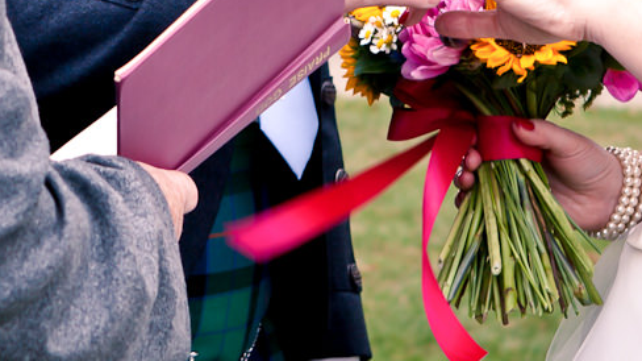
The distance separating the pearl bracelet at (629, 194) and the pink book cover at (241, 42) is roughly 0.49 meters.
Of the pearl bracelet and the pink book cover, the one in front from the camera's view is the pink book cover.
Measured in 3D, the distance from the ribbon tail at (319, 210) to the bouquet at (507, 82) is 0.19 meters.
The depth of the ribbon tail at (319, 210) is 1.24 meters.
